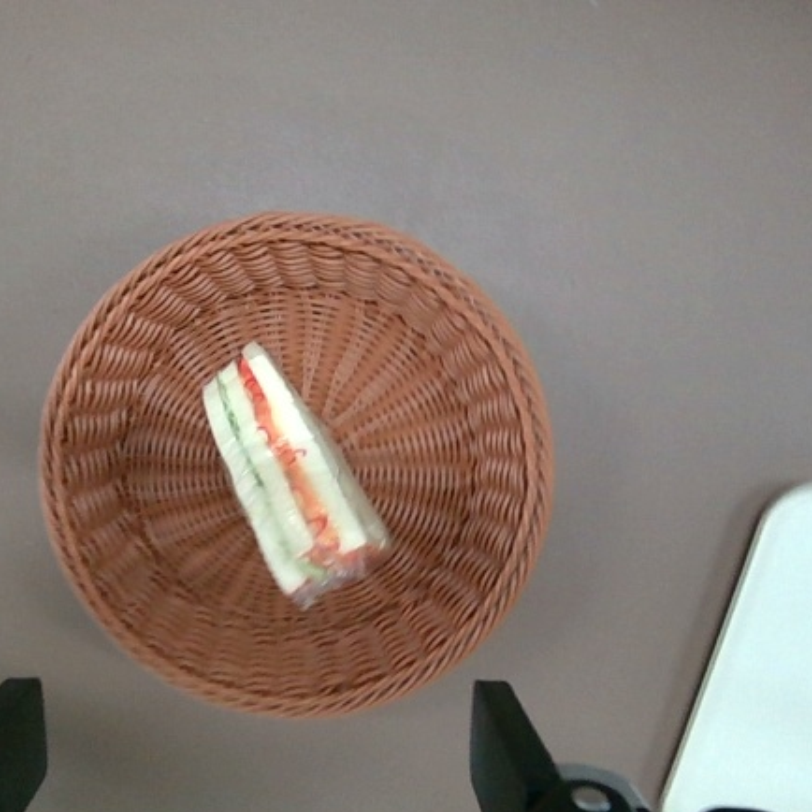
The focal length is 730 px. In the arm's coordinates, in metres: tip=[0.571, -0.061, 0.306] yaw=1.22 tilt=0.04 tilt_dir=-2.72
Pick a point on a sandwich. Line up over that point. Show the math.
Sandwich: pixel (290, 478)
Going straight down, the gripper lands at: (300, 512)
Error right in the image ≈ -0.006 m
Error up in the image ≈ 0.014 m
Image right, in the arm's axes = (cos(yaw), sin(yaw)) = (cos(1.22), sin(1.22)) = (0.344, 0.939)
Image up, in the arm's axes = (-sin(yaw), cos(yaw)) = (-0.939, 0.344)
Move = error right · image right + error up · image up = -0.006 · (0.344, 0.939) + 0.014 · (-0.939, 0.344) = (-0.015, -0.001) m
Target = tip + move = (0.571, -0.061) + (-0.015, -0.001) = (0.556, -0.062) m
Length of the move = √((-0.015)² + (-0.001)²) = 0.015 m
Lined up before moving (within 0.02 m)? 0.015 < 0.02, so yes
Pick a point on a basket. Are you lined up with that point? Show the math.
Basket: pixel (463, 393)
Going straight down, the gripper lands at: (300, 512)
Error right in the image ≈ 0.094 m
Error up in the image ≈ 0.051 m
Image right, in the arm's axes = (cos(yaw), sin(yaw)) = (cos(1.22), sin(1.22)) = (0.344, 0.939)
Image up, in the arm's axes = (-sin(yaw), cos(yaw)) = (-0.939, 0.344)
Move = error right · image right + error up · image up = 0.094 · (0.344, 0.939) + 0.051 · (-0.939, 0.344) = (-0.016, 0.106) m
Target = tip + move = (0.571, -0.061) + (-0.016, 0.106) = (0.555, 0.045) m
Length of the move = √((-0.016)² + 0.106²) = 0.107 m
Lined up (within 0.02 m)? 0.107 ≥ 0.02, so no
